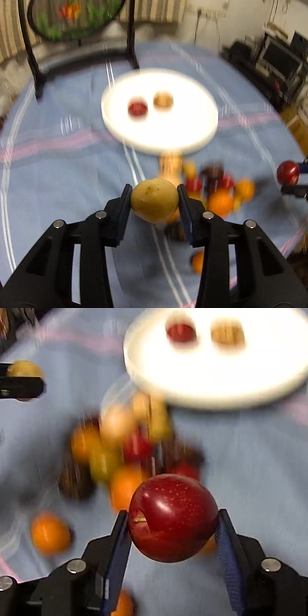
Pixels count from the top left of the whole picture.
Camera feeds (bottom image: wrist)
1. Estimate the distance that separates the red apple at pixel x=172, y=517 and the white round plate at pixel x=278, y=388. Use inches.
~7.6 in.
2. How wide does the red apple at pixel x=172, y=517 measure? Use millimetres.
~37 mm.
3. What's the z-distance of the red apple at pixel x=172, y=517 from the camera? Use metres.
~0.097 m.
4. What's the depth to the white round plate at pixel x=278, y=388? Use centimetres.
~23.5 cm.
